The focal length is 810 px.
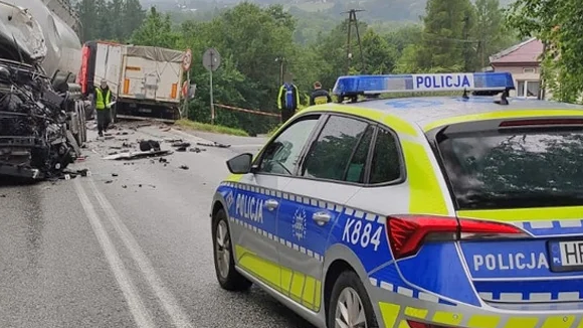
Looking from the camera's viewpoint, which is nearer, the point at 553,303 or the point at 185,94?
the point at 553,303

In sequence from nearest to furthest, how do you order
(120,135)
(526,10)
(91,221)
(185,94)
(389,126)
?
(389,126), (91,221), (526,10), (120,135), (185,94)

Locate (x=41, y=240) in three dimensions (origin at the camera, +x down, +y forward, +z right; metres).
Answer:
(0.86, 8.75, -2.77)

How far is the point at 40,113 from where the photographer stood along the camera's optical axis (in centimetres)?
1415

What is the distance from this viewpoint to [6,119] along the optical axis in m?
13.3

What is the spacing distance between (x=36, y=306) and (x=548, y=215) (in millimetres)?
3895

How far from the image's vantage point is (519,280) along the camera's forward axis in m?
3.69

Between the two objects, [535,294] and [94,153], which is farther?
[94,153]

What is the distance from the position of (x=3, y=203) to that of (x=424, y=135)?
9.23 m

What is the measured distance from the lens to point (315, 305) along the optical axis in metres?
4.75

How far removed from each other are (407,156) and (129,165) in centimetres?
1404

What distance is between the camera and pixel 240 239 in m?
6.08

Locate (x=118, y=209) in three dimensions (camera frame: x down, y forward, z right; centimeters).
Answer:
(64, 1100, -240)

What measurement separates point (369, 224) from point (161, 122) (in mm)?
30043

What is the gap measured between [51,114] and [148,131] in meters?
13.7

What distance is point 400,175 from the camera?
4.12m

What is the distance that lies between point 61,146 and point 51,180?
3.17 feet

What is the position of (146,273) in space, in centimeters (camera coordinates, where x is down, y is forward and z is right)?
(97, 710, -129)

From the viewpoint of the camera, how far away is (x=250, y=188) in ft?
19.2

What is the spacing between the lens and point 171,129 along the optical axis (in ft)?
98.8

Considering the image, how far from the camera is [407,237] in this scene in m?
3.81

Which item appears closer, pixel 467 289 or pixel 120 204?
pixel 467 289

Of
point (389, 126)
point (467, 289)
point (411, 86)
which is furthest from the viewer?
point (411, 86)
